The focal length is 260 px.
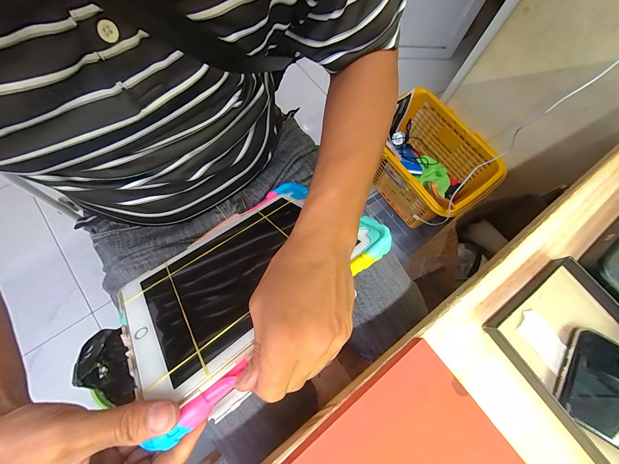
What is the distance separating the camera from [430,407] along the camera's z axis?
0.591ft

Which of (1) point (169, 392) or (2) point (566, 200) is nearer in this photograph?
(1) point (169, 392)

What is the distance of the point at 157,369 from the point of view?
207 mm

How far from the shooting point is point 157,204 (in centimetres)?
30.7

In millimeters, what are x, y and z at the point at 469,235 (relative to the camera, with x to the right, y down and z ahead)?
(433, 10, 710)

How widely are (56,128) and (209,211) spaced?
0.603ft

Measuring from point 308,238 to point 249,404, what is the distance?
0.702 feet

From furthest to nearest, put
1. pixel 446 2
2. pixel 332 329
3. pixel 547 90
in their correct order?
pixel 446 2 → pixel 547 90 → pixel 332 329

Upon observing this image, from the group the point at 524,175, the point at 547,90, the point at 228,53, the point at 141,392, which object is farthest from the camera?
the point at 524,175

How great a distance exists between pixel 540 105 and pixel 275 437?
779mm

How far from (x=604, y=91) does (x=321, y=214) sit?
24.57 inches

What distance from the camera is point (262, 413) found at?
0.286 m

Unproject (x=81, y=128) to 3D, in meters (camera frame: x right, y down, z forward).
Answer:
(-0.166, -0.076, 0.190)

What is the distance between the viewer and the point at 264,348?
0.537 ft

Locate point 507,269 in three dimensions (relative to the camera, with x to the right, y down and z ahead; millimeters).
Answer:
(170, 32, 225)

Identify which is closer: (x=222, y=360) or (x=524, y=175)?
(x=222, y=360)

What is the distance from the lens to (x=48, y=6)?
13.9cm

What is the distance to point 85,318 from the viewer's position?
2.680 feet

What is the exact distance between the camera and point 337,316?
18.1cm

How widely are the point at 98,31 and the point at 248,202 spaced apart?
22.8 cm

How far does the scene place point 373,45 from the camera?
0.249m

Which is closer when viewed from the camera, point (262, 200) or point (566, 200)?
point (566, 200)

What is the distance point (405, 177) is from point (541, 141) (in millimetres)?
308
